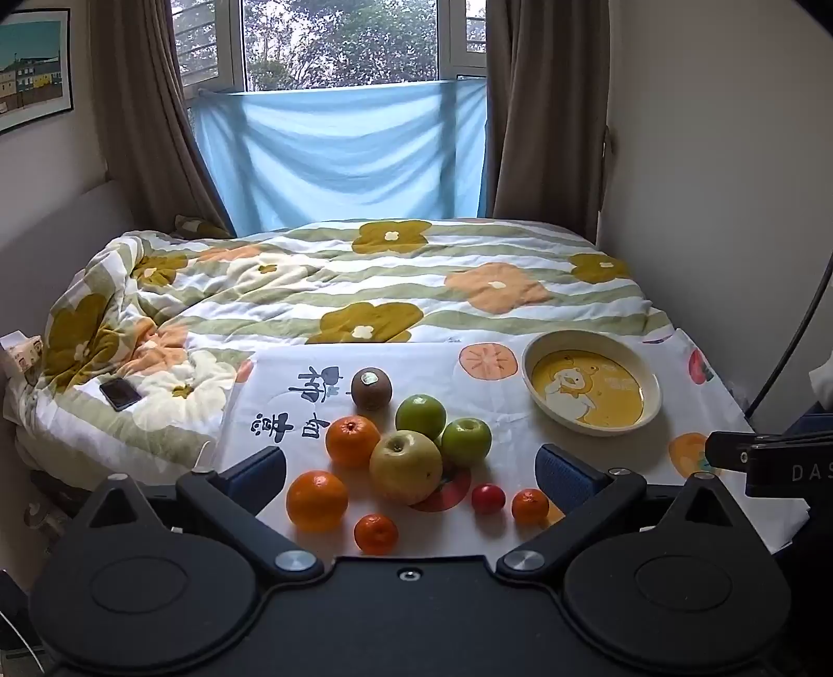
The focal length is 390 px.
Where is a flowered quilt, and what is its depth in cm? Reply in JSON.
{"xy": [166, 313], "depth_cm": 99.3}
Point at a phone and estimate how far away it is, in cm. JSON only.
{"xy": [120, 393], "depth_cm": 74.7}
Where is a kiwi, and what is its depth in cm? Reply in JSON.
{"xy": [371, 389], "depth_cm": 45.0}
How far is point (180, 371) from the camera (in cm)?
82.9
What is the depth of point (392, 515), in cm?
35.9
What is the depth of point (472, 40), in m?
1.201
